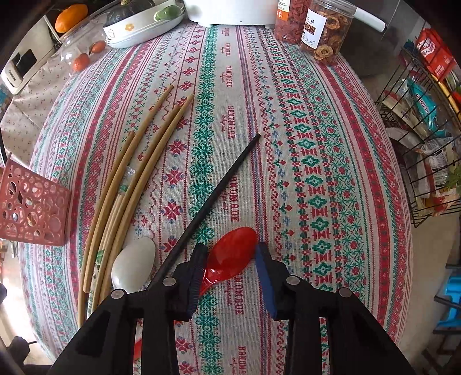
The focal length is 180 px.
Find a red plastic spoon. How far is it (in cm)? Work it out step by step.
Location: (232, 253)
Opposite edges: (212, 248), (238, 274)
Apparent span = √((238 - 212)² + (274 - 248)²) = 37 px
True span ≈ 2.6 cm
Distance from the camera = focal length × true span / apparent span = 180 × 2.6 / 37 = 12.6 cm
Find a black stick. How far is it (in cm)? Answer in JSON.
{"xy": [167, 264], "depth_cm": 12.1}
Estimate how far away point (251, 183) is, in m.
0.136
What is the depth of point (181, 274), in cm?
8.5
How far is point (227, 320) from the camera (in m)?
0.112
